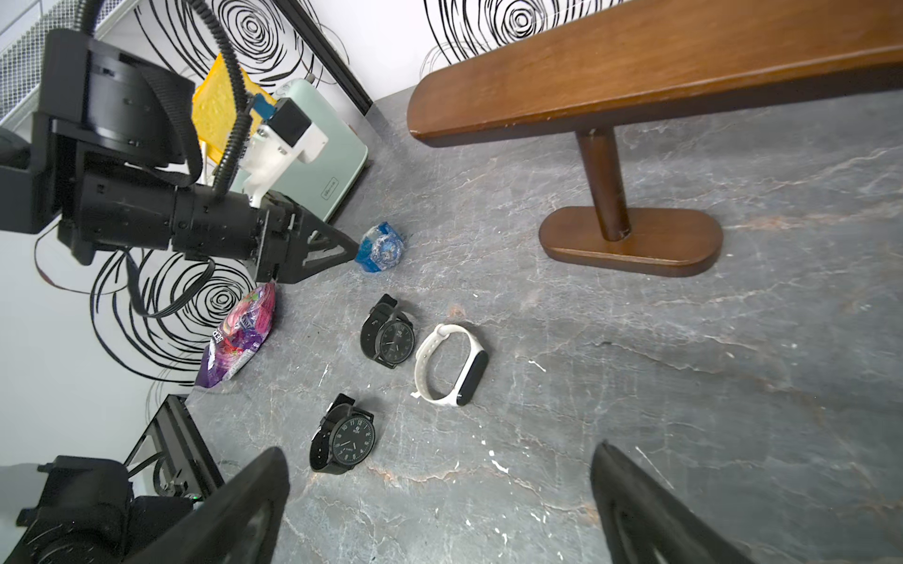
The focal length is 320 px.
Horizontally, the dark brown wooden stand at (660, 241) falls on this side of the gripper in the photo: right
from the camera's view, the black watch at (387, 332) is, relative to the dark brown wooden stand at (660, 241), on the left.
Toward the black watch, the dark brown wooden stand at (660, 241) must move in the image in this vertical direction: down.
